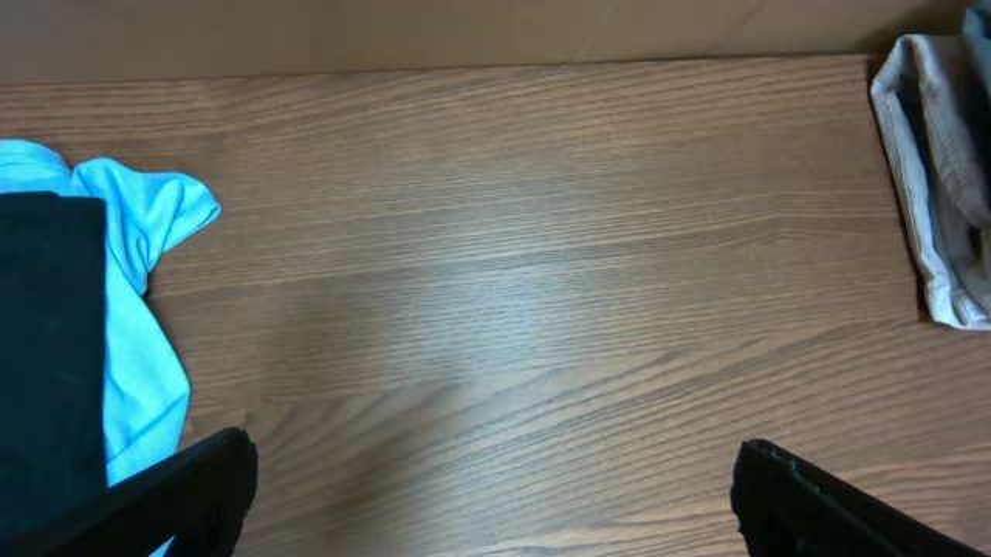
What forward distance along the gripper's pointing direction separates the fingertips from the blue cloth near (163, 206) in centimetres? 27.0cm.
how far left or right do the fingers have to go to be in line with the blue cloth
Answer in centimetres. 23.8cm to the left.
